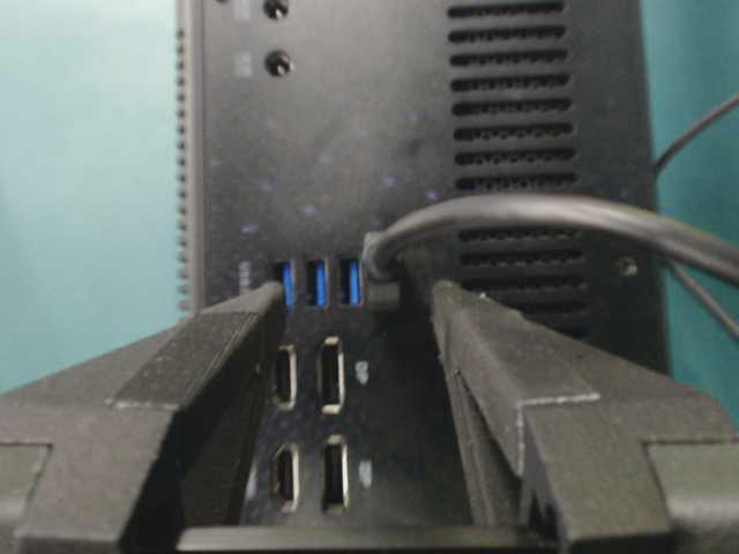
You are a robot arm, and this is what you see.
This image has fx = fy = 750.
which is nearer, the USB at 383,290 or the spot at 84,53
The USB at 383,290 is in front.
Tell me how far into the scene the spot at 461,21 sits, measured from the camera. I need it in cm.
I'd estimate 20.2 cm.
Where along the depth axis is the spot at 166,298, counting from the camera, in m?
Close to 0.403 m.
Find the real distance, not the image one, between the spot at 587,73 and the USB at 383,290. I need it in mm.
It's about 85 mm.
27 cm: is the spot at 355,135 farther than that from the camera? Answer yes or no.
No
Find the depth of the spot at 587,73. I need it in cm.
It's 20.1 cm away.
